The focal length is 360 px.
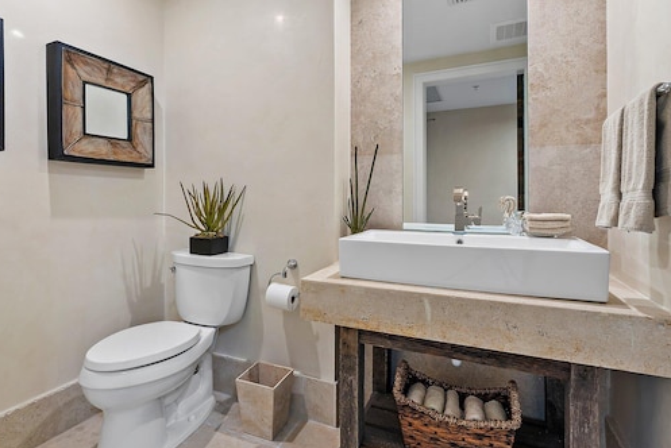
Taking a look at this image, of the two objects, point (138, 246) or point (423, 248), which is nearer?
point (423, 248)

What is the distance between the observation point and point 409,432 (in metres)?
1.42

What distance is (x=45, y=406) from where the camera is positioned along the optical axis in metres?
1.51

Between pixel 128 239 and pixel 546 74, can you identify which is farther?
pixel 128 239

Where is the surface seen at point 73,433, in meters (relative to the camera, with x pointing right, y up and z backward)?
(-1.20, -0.95, -1.59)

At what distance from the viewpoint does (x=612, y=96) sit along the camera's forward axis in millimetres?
1439

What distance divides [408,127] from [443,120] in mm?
166

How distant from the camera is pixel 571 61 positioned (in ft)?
4.99

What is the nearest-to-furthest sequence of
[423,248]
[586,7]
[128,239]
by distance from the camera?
[423,248] → [586,7] → [128,239]

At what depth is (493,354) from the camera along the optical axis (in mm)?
1242

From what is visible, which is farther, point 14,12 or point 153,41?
point 153,41

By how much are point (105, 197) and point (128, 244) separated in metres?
0.29

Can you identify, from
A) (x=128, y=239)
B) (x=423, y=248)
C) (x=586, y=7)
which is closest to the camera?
(x=423, y=248)

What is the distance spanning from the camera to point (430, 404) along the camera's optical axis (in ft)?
4.76

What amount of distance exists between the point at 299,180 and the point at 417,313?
0.88 meters

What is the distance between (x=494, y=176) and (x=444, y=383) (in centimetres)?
96

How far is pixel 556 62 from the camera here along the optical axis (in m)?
1.54

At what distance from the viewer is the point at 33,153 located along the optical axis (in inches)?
55.8

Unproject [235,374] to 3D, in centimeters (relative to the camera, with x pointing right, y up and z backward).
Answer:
(-55, -81, -195)

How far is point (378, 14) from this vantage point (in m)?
1.78

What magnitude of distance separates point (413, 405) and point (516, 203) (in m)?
0.95

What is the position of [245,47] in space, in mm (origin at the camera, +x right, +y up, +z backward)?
(-491, 950, -1822)

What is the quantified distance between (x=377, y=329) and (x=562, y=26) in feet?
4.78
